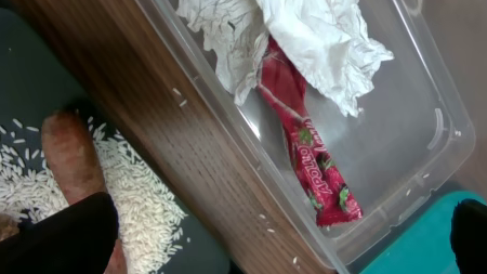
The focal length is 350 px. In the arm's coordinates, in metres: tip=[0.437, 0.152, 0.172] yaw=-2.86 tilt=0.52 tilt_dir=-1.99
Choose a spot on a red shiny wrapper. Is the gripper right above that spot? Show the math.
Red shiny wrapper: pixel (283, 82)
Going straight down, the gripper lands at: (204, 118)
Error right in the image ≈ 0.050 m
Error up in the image ≈ 0.028 m
Image right, in the arm's axes = (cos(yaw), sin(yaw)) = (cos(-2.86), sin(-2.86)) = (-0.961, -0.278)
Image up, in the arm's axes = (-sin(yaw), cos(yaw)) = (0.278, -0.961)
Move = error right × image right + error up × image up = 0.050 × (-0.961, -0.278) + 0.028 × (0.278, -0.961) = (-0.040, -0.041) m
Target = tip + move = (0.437, 0.152) + (-0.040, -0.041) = (0.397, 0.111) m
Distance to move = √((-0.040)² + (-0.041)²) = 0.057 m
Lined up (within 0.02 m)? 0.057 ≥ 0.02, so no
